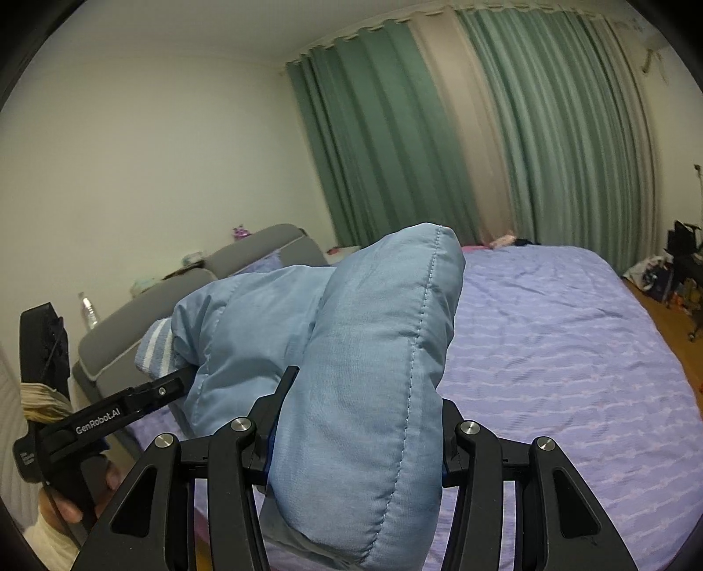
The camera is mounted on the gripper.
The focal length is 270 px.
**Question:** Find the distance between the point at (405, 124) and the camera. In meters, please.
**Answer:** about 1.859 meters

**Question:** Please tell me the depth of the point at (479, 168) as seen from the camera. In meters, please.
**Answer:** about 1.787 meters

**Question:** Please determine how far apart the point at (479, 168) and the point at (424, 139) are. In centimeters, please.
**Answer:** about 49.8 centimeters

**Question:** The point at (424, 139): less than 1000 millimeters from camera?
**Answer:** no

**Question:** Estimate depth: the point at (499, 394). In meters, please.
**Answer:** about 0.553 meters

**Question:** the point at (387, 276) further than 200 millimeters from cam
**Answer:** no

